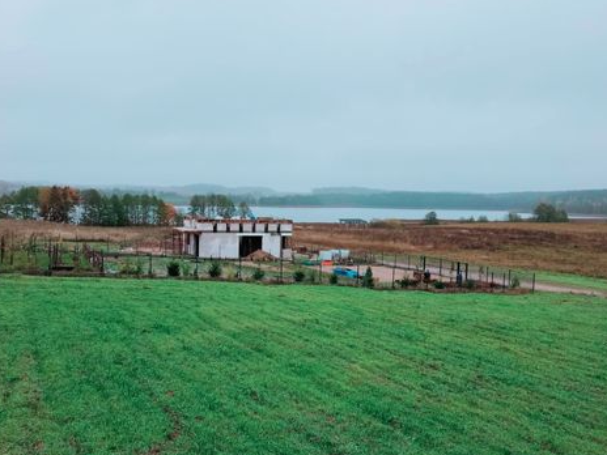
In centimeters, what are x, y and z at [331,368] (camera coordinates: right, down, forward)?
(47, 235, 873)

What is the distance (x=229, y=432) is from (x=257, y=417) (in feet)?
1.73

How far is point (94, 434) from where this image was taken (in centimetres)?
577

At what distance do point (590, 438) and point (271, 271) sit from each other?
19.0 metres

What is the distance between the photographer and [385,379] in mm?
8286

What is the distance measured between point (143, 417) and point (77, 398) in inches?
42.9

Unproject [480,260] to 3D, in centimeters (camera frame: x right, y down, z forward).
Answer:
(1287, 245, 3844)

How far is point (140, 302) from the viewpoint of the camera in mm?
13084

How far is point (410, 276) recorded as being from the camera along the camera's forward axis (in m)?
25.4

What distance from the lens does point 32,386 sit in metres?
7.06

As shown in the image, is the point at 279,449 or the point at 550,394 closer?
the point at 279,449

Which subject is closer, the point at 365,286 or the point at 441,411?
the point at 441,411

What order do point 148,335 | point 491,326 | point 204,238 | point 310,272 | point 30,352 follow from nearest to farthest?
1. point 30,352
2. point 148,335
3. point 491,326
4. point 310,272
5. point 204,238

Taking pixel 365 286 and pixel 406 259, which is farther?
pixel 406 259

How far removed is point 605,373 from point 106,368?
847cm

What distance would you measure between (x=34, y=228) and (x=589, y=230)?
2522 inches

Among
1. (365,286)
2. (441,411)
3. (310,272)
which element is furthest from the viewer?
(310,272)

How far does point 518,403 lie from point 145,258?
23.1 metres

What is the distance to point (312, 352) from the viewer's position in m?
9.61

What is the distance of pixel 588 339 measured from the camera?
1188cm

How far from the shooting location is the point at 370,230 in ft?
235

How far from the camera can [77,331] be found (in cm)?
986

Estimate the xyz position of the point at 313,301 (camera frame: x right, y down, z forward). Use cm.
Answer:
(27, 208, 1474)
